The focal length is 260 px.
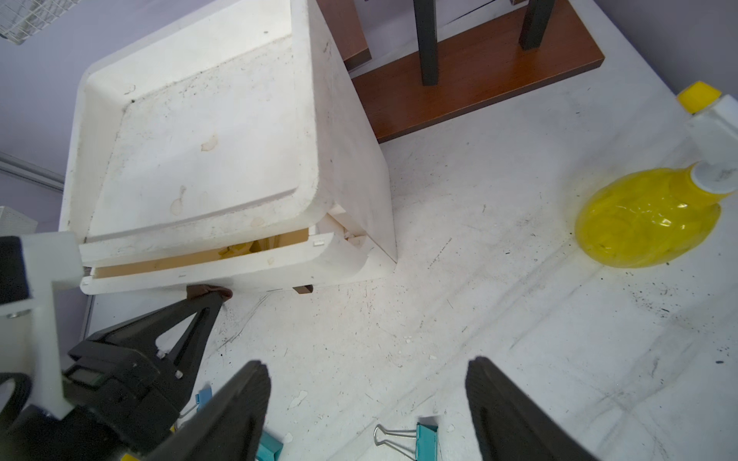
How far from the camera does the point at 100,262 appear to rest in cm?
22.7

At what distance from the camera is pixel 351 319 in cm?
39.0

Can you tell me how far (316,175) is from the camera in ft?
0.553

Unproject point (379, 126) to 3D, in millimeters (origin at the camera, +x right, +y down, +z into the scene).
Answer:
(28, -165, 459)

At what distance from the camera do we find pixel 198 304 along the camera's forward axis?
0.215 meters

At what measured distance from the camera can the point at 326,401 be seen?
0.365 metres

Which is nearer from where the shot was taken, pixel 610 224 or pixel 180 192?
pixel 180 192

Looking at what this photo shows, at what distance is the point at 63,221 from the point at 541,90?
61.6 centimetres

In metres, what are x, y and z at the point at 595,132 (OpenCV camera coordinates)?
(0.325, -0.122, 0.362)

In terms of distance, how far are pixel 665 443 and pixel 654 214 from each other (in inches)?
8.51

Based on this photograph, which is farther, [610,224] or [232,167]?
[610,224]

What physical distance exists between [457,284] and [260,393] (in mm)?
316

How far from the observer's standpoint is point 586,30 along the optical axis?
394 millimetres

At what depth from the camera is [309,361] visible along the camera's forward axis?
1.278ft

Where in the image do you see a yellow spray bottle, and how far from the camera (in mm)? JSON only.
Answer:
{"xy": [647, 224], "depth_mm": 238}

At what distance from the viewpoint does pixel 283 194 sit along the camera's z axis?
0.610ft

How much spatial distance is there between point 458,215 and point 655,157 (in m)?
0.249

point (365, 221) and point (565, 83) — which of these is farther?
point (565, 83)
